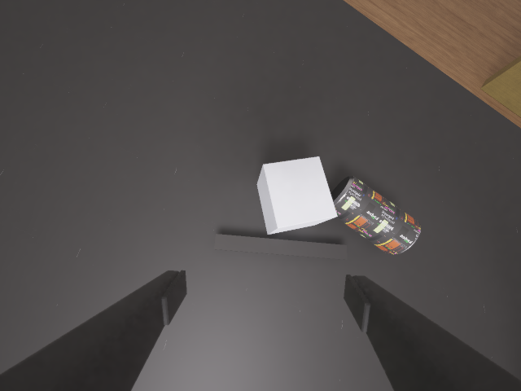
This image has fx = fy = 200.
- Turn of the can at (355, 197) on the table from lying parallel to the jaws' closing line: 35 deg
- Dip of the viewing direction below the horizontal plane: 72 deg
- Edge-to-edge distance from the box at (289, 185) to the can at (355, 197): 16 millimetres
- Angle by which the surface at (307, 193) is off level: 0 deg
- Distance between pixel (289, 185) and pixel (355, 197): 100 millimetres
